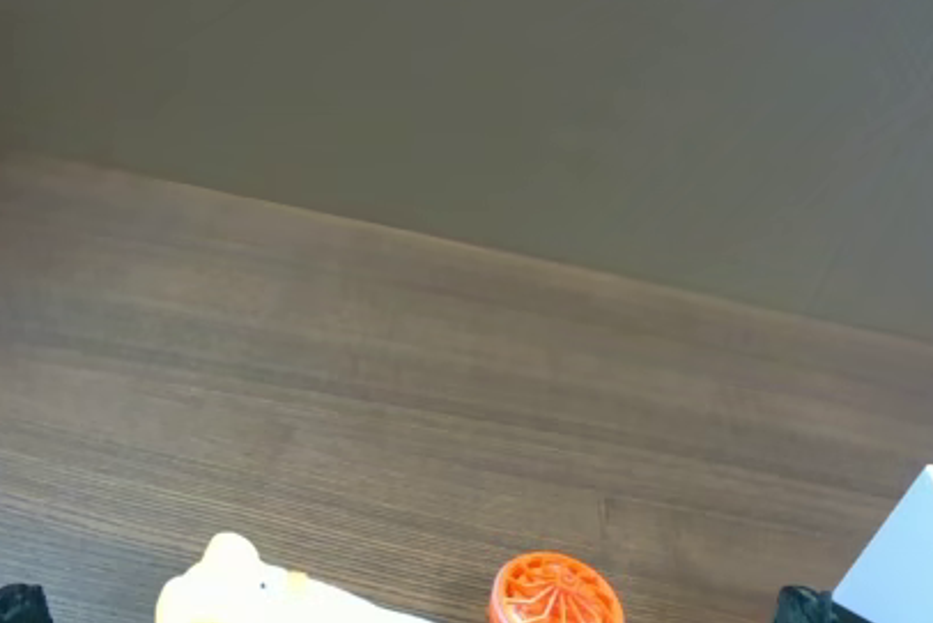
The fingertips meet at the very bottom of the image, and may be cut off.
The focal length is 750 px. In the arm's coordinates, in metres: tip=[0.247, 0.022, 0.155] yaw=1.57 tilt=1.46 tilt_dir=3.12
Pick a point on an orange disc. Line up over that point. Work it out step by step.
Orange disc: at (557, 619)
Where the gripper would land: below the picture
Gap right in the picture ≈ 0.082 m
Gap up in the picture ≈ 0.122 m
Picture right, in the arm's axes = (cos(yaw), sin(yaw)) = (cos(1.57), sin(1.57)) = (0.001, 1.000)
Picture up, in the arm's axes = (-sin(yaw), cos(yaw)) = (-1.000, 0.001)
Move = gap right × picture right + gap up × picture up = 0.082 × (0.001, 1.000) + 0.122 × (-1.000, 0.001) = (-0.122, 0.082) m
Goal = tip + move = (0.247, 0.022) + (-0.122, 0.082) = (0.125, 0.104) m
Length of the move = √((-0.122)² + 0.082²) = 0.147 m
Lined up to begin with (within 0.02 m)? 0.147 ≥ 0.02, so no
